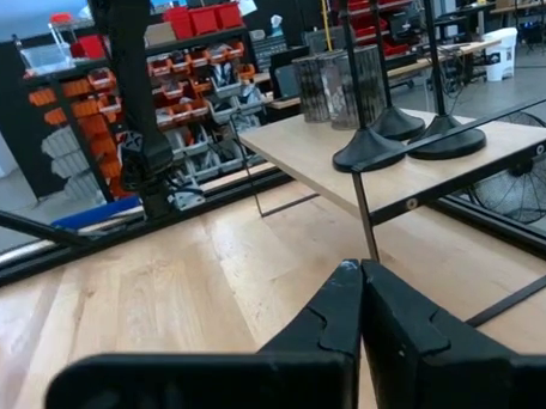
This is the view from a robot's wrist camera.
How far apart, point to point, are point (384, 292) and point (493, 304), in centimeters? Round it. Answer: About 33 cm apart.
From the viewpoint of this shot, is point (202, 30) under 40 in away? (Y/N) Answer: N
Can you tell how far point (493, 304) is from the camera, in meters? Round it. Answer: 0.34 m or so.
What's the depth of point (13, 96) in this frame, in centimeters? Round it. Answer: Point (13, 96) sits about 396 cm away.
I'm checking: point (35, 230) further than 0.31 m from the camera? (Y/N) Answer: Y
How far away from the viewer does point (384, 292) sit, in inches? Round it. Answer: I'd say 3 in.
